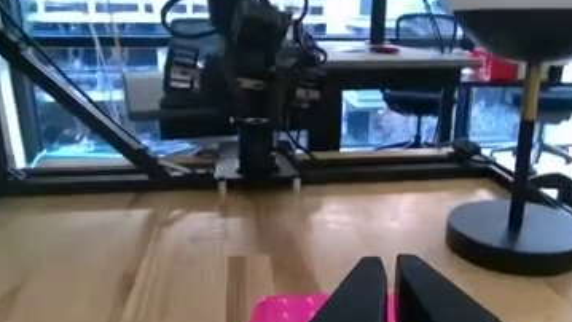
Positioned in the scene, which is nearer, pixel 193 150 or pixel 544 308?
pixel 544 308

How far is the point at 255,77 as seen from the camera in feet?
1.96

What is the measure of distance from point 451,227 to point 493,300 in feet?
0.38

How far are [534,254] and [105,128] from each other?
1.813ft

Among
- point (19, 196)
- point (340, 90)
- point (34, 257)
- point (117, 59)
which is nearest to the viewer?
point (34, 257)

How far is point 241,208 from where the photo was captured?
2.228 feet

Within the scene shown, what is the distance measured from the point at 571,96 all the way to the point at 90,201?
11.134 feet

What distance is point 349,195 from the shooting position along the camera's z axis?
724mm

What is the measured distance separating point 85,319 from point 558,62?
48.5 cm

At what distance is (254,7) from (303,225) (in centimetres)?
25.6

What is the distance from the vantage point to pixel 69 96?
71.0cm

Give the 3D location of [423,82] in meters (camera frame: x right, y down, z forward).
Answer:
(0.316, -0.180, 1.169)

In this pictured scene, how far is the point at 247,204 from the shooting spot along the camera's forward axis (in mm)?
685

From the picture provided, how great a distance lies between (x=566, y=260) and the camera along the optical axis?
486 mm

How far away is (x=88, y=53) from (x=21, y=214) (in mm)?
2952

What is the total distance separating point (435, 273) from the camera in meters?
0.09

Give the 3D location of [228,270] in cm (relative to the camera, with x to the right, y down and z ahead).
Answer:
(-5.6, 11.0, 51.8)

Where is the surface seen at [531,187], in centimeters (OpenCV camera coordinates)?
(33.1, 3.5, 66.4)

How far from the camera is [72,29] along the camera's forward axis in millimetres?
3345

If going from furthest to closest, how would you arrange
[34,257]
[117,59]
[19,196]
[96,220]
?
[117,59] > [19,196] > [96,220] > [34,257]

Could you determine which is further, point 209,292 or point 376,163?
point 376,163

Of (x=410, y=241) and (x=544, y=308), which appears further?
(x=410, y=241)

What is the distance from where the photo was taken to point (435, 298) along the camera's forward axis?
0.256 feet
